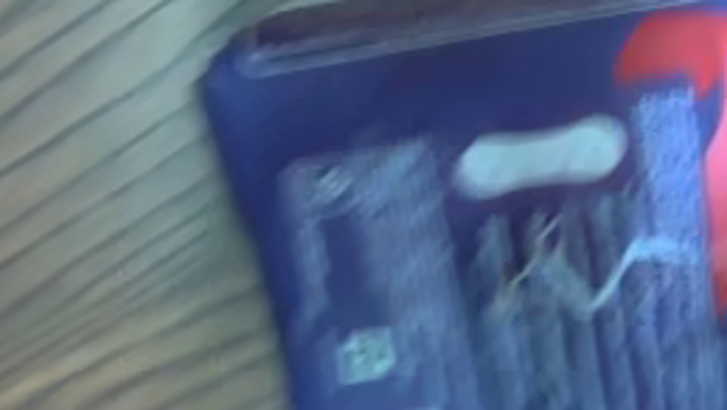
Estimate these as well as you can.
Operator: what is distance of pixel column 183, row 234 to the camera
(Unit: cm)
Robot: 22.8 centimeters
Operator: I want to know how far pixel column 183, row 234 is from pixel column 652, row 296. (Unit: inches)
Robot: 4.7 inches
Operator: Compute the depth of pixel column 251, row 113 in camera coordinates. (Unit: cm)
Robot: 15.5 centimeters
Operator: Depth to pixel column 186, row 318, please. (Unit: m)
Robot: 0.234 meters
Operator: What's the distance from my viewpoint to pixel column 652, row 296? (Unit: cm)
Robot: 15.5 centimeters
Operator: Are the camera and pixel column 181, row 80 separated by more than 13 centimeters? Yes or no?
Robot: yes
